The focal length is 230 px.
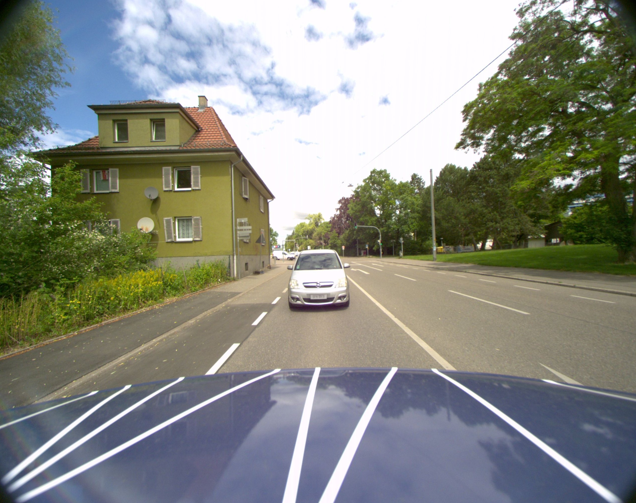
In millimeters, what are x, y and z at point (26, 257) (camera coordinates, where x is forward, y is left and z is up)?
(5190, 6642, -148)

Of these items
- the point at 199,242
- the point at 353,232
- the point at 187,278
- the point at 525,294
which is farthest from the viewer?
the point at 353,232

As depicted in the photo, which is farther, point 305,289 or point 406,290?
point 406,290

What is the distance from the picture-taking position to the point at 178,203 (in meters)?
12.3

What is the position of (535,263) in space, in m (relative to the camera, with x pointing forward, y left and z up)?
(15.10, -14.49, -0.77)

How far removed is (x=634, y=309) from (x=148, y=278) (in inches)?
540

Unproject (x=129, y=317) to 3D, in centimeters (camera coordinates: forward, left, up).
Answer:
(574, 476, -167)

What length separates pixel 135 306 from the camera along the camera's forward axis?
6.27 metres

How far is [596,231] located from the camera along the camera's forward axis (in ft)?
38.1

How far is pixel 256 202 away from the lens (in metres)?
17.2

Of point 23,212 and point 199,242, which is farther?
point 199,242

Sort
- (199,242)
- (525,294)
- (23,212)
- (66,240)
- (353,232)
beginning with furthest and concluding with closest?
(353,232) > (199,242) > (525,294) > (66,240) > (23,212)

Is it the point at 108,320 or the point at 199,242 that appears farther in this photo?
the point at 199,242

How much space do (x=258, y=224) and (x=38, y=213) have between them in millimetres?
12622

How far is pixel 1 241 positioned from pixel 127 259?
3.43 meters

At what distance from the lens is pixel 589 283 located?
8.93m

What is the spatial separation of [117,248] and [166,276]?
106 inches

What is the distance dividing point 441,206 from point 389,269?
25.4 meters

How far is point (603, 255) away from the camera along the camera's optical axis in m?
15.8

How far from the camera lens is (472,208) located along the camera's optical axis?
3528 cm

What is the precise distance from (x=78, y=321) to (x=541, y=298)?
12499 mm

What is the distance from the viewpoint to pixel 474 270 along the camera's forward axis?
1561 cm

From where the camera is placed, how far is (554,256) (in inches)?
708
